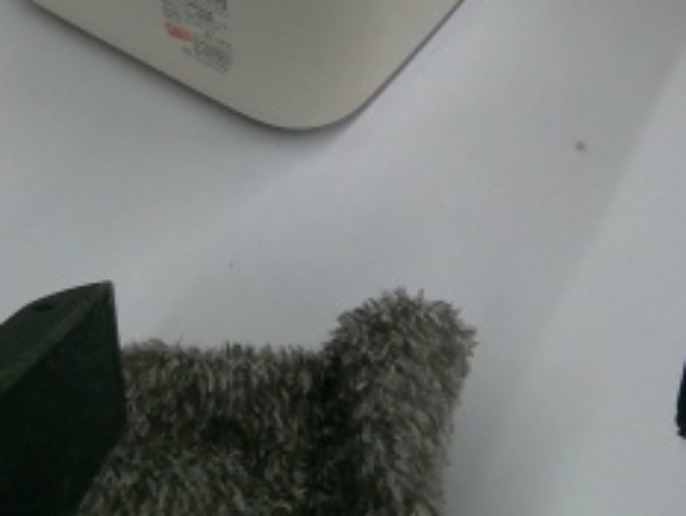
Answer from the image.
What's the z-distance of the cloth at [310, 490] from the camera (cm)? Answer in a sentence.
From the lens, the cloth at [310, 490] is about 14 centimeters away.
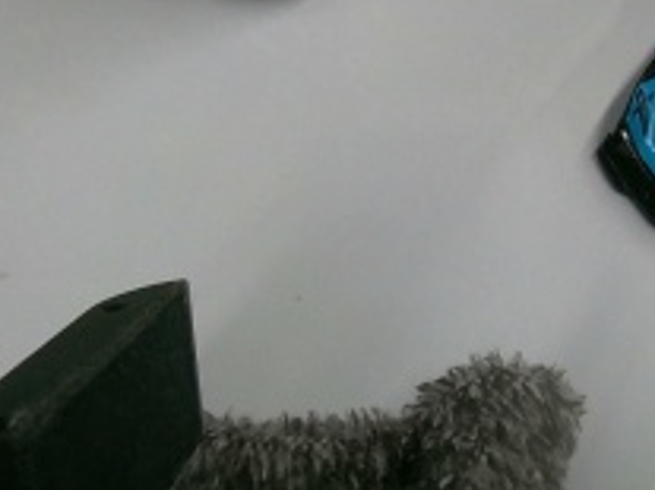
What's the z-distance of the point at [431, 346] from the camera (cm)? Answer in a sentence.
From the lens, the point at [431, 346] is about 18 centimeters away.
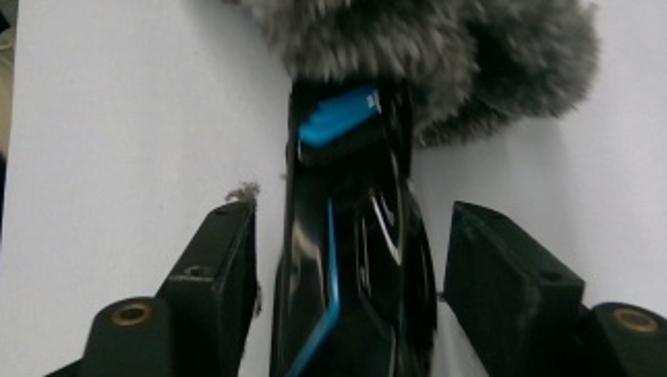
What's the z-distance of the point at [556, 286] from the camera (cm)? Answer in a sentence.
From the lens, the point at [556, 286] is about 7 centimeters away.
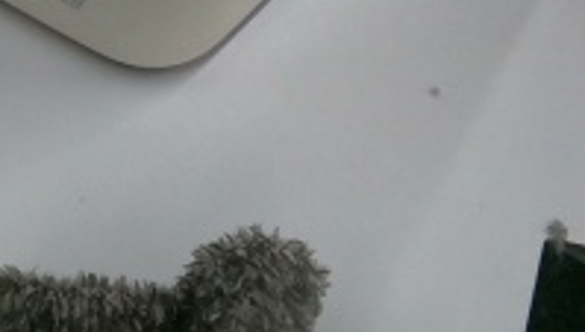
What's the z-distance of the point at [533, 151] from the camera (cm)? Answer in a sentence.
From the lens, the point at [533, 151] is about 26 centimeters away.
